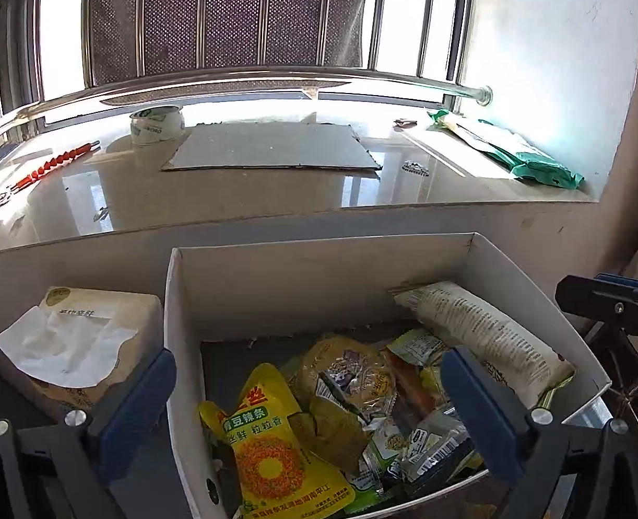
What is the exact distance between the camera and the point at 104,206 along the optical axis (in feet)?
0.93

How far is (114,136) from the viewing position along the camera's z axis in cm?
47.4

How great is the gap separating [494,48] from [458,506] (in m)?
0.97

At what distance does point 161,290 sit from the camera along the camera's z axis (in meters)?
0.29

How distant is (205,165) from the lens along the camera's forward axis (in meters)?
0.37

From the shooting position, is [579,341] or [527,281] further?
[527,281]

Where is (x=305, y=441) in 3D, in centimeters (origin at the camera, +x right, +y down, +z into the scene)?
(-0.9, 12.9, 20.2)

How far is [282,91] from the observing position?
68.1cm

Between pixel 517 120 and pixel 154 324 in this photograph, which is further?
pixel 517 120

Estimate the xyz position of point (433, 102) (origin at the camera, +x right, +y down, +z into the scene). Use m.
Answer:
(0.354, -0.481, 0.859)

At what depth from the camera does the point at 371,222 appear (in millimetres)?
325

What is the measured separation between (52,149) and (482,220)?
2.452 ft

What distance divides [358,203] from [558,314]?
0.22m

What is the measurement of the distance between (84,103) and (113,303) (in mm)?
565

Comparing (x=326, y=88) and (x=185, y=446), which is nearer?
(x=185, y=446)

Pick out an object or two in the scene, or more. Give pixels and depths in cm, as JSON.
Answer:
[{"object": "white box", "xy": [317, 269], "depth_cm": 27.4}]

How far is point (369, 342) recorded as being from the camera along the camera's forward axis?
0.32 metres

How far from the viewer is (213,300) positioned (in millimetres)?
270
